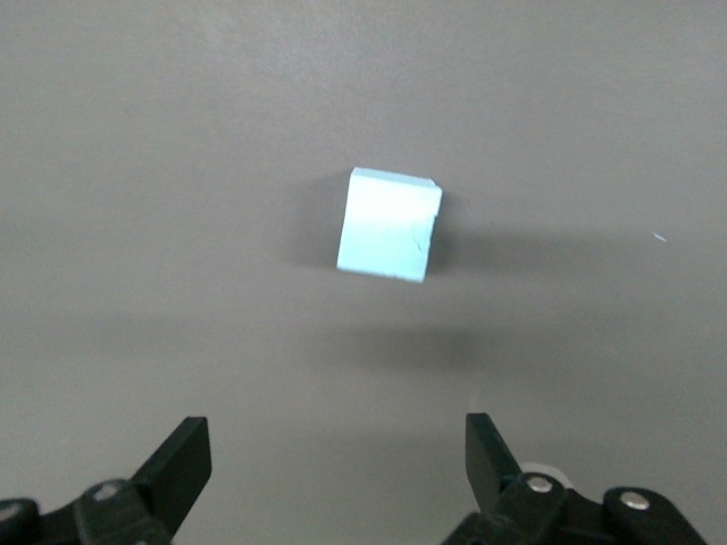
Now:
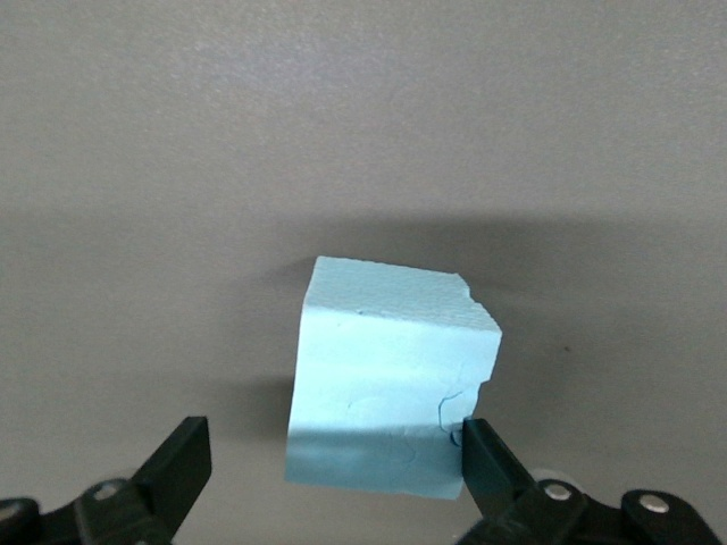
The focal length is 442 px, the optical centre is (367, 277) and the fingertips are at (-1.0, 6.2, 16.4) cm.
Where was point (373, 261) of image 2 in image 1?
[384, 171]
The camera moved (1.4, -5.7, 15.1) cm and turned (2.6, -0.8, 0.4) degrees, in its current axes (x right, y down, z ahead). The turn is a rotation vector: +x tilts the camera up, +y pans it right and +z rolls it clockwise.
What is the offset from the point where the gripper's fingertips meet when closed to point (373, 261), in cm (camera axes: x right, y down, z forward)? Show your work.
Same point in image 1: (384, 171)
Lens distortion: small
Without the rotation = (384, 171) rotated by (-2.6, 0.8, -0.4) degrees = (389, 192)
Parallax in y = 192 − 261 = -69 px
Pixels from centre = 192 − 277 = -85 px
Depth = (focal length × move down − pixels from centre × move ahead) ÷ parallax = (442 × (-5.7) − (-85) × 15.1) ÷ (-69) = (-2519.4 − (-1283.5)) ÷ (-69) = -1235.9 ÷ (-69) = 17.9 cm
Right of the camera = (x − centre x) × depth ÷ focal length = (373 − 367) × 17.9 ÷ 442 = 0.2 cm
Down from the camera = (y − centre y) × depth ÷ focal length = (261 − 277) × 17.9 ÷ 442 = -0.6 cm
From the fingertips = (right, down, depth) − fingertips = (0.2, -0.6, 17.9) − (-1.0, 6.2, 16.4) = (1.2, -6.8, 1.5) cm
Is that point where the fingertips would close? no
